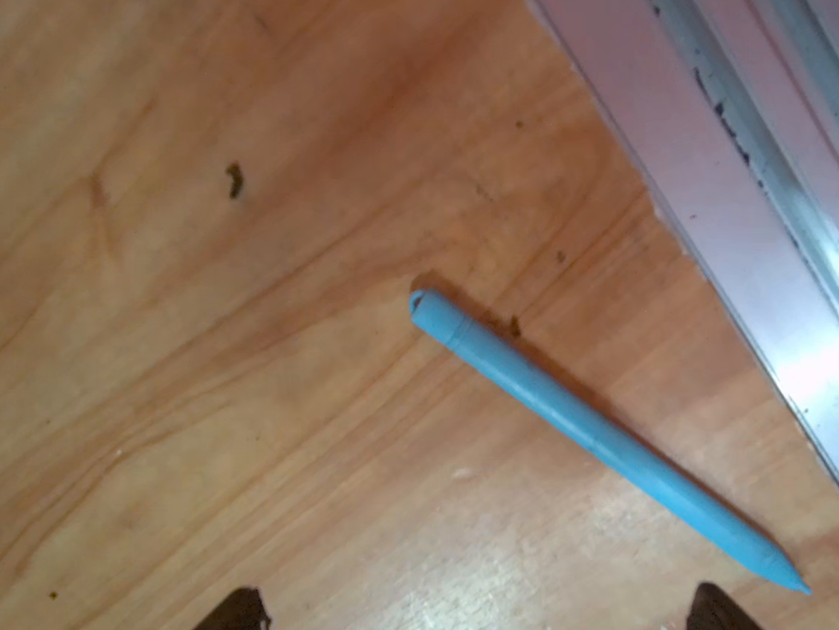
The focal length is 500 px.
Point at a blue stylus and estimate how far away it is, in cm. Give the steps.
Location: (608, 437)
Endpoints: (410, 296), (810, 590)
Size in pixels = sqrt((810 - 410)^2 + (590 - 296)^2) = 496 px
Physical size ≈ 12.4 cm
Distance = focal length * physical size / size in pixels = 500 * 12.4 / 496 = 12.5 cm
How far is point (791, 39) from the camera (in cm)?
11.5
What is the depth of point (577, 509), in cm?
12.8
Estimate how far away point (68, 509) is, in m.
0.14
